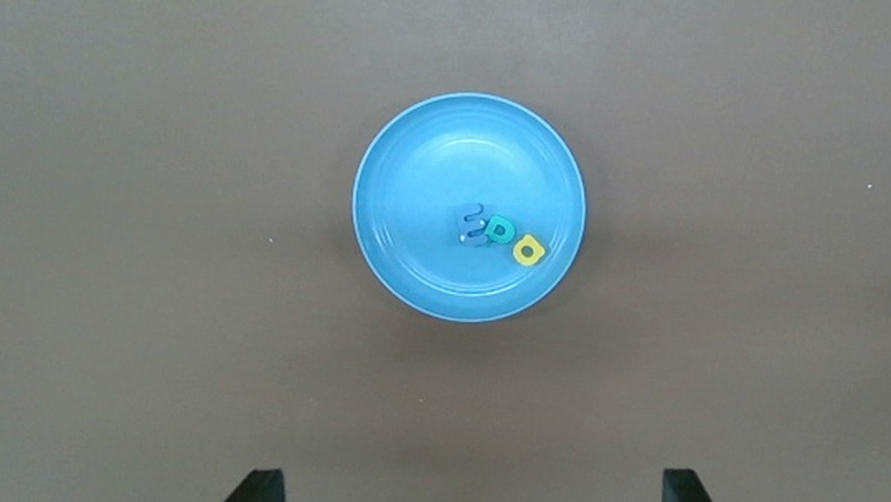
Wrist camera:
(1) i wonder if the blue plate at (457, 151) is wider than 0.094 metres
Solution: yes
